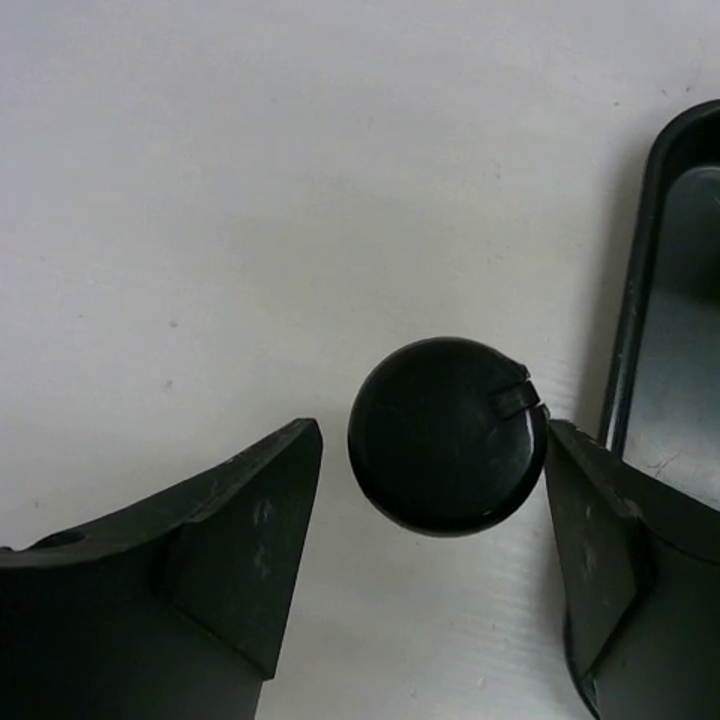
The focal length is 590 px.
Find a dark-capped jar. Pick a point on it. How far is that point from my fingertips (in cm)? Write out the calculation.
Where the fingertips would meet: at (429, 433), depth ≈ 14.9 cm
Dark-capped jar: at (444, 435), depth ≈ 11.9 cm
Ahead = object depth - fingertip depth = 11.9 - 14.9 = -3.0 cm
Right of the fingertips ≈ 0.4 cm
Down from the fingertips ≈ -0.3 cm
Total distance = √(ahead² + right² + down²) = √((-3.0)² + 0.4² + (-0.3)²) = 3.0 cm
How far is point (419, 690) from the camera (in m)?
0.206
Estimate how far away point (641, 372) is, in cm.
23.1
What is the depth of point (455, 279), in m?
0.237
